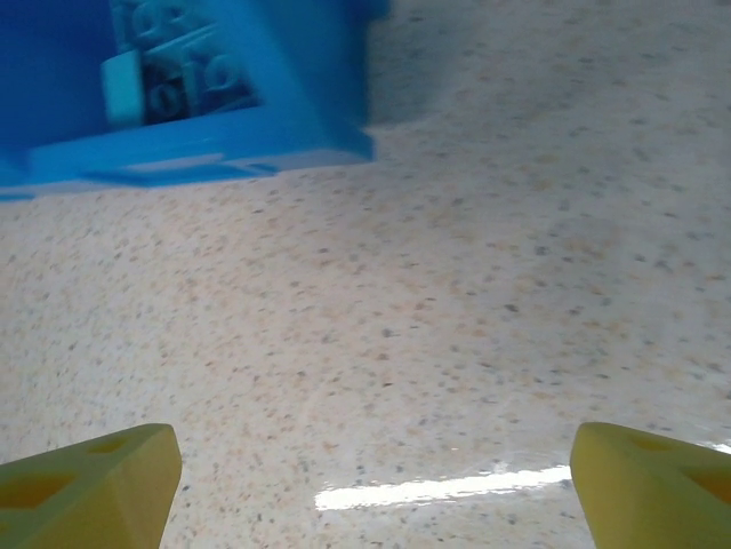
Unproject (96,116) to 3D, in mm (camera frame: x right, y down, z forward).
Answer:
(-126, -76, 206)

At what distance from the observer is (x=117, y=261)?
0.244m

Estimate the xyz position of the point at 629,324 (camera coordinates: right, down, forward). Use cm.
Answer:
(8.8, 1.5, 14.8)

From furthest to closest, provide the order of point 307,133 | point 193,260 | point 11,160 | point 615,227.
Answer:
point 193,260
point 11,160
point 615,227
point 307,133

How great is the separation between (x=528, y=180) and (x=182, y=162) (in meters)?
0.122

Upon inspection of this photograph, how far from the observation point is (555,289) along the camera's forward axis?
157 mm

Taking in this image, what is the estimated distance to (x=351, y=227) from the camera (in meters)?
0.186

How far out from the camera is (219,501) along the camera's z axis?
228 mm

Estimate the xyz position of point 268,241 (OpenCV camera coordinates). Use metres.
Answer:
(-0.045, -0.017, 0.203)

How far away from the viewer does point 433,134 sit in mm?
169

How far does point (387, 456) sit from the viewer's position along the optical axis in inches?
7.40

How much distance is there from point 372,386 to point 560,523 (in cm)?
8.5

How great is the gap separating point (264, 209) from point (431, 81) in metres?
0.090

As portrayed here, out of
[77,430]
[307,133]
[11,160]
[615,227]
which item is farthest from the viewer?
[77,430]

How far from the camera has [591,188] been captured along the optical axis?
14.9 centimetres

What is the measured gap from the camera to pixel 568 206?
15.3cm

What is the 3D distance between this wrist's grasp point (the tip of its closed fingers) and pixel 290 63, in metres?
0.092

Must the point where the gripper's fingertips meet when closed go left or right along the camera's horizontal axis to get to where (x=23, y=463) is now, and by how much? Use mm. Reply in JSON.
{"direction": "left", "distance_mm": 57}

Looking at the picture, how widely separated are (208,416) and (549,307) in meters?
0.172

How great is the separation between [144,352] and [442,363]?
16.5 centimetres

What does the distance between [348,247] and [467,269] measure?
50 millimetres

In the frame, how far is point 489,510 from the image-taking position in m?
0.172

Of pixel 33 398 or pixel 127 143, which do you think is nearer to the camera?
pixel 127 143

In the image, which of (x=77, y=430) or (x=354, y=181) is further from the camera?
(x=77, y=430)

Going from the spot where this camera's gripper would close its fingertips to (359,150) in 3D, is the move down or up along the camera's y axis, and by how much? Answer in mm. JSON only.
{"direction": "up", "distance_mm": 78}

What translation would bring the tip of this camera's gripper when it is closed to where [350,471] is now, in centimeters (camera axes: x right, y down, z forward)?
(-0.9, 5.0, 10.3)
